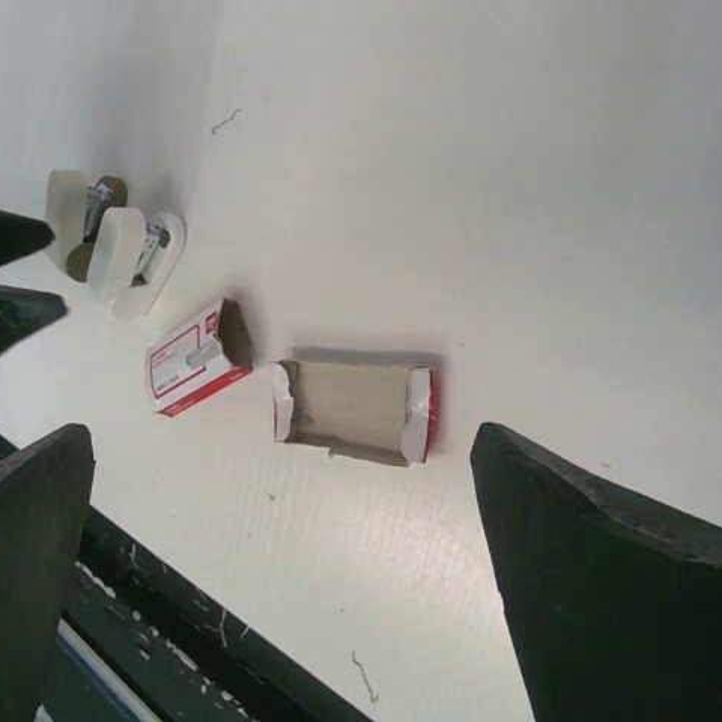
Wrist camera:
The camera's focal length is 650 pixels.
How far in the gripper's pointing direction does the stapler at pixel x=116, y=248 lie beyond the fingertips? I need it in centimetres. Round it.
19
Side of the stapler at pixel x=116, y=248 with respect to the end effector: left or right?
left
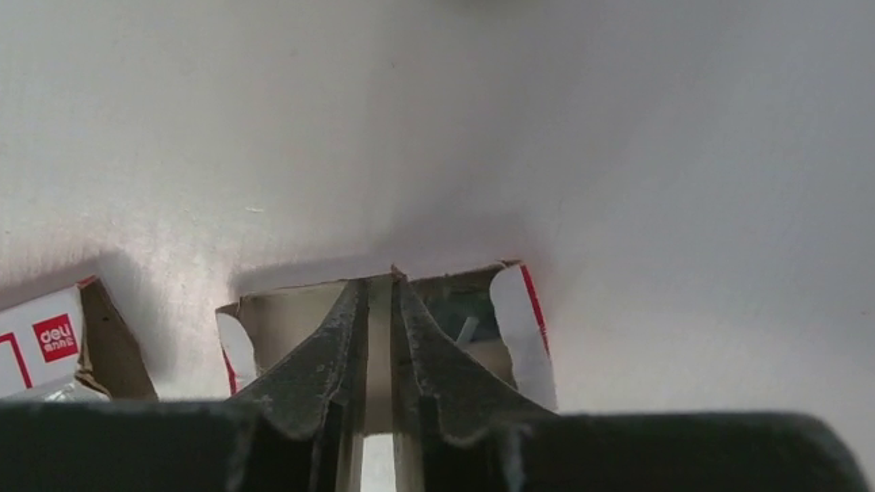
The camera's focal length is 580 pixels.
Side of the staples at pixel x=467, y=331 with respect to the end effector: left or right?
right
